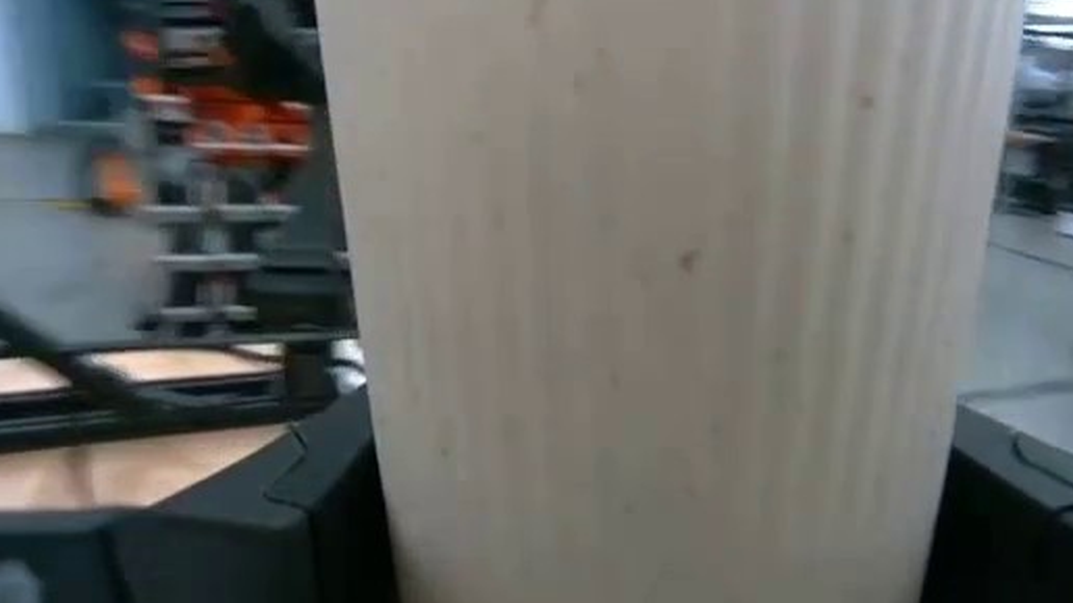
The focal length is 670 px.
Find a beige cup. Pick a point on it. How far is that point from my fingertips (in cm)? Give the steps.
Where the fingertips would meet: pixel (625, 373), depth ≈ 10.9 cm
Beige cup: pixel (672, 238), depth ≈ 4.9 cm
Ahead = object depth - fingertip depth = 4.9 - 10.9 = -6.0 cm
Right of the fingertips ≈ -0.2 cm
Down from the fingertips ≈ -2.0 cm
Distance = √(ahead² + right² + down²) = √((-6.0)² + (-0.2)² + (-2.0)²) = 6.3 cm
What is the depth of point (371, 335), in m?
0.064
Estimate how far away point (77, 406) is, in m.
0.579
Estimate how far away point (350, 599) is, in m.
0.068
